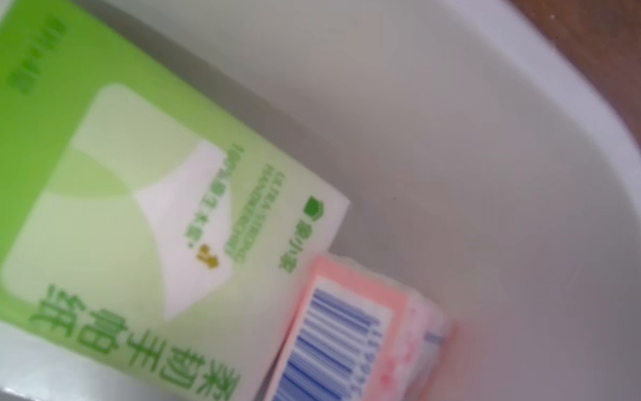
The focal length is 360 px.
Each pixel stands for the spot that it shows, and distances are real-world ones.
Question: What is the distance between the spot at (65, 368) and the spot at (5, 91), measured point to point?
Answer: About 6.8 cm

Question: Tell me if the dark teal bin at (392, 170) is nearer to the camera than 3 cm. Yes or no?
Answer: Not in view

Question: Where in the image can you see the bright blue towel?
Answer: Can't see any bright blue towel

Question: Does this frame include the pocket tissues? Yes or no?
Answer: Yes

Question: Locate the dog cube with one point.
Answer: Not in this picture

Question: Quick sanity check: the spot at (57, 185) more than 3.1 cm out from the camera? Yes or no?
Answer: Yes

